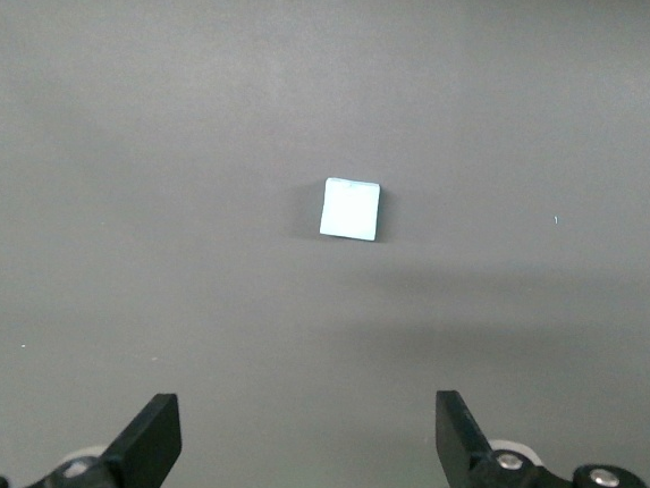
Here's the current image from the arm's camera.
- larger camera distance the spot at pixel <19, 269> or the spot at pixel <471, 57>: The spot at pixel <19, 269>
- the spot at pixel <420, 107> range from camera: 510 mm
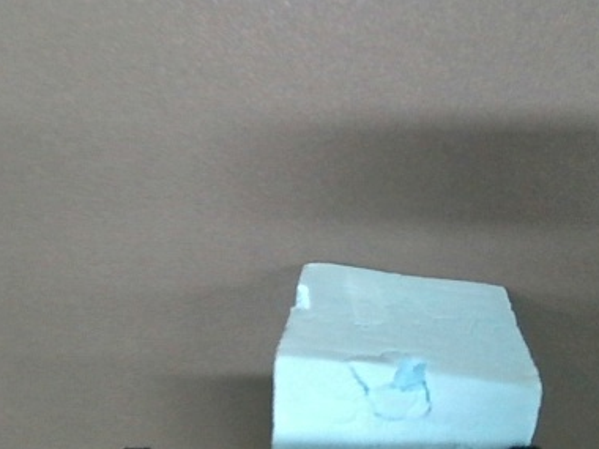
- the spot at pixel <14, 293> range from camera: 205 mm
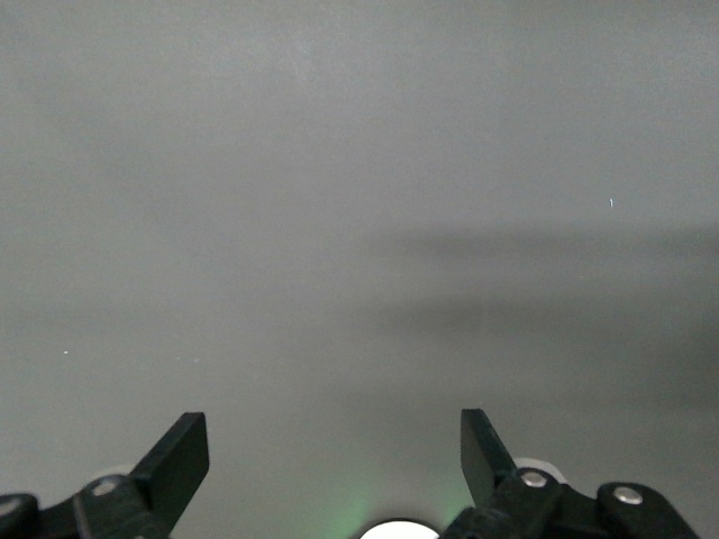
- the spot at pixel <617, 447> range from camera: 581 mm
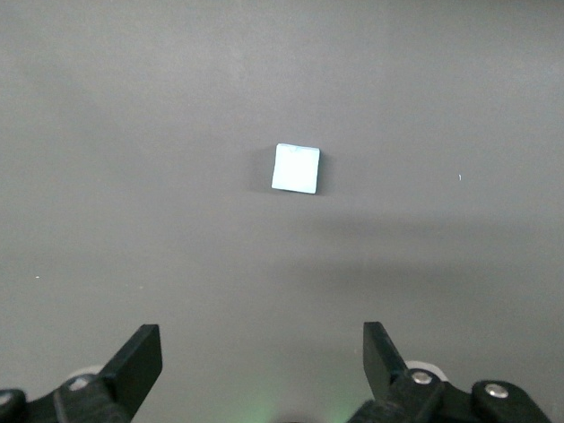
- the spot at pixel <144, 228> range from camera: 574 mm
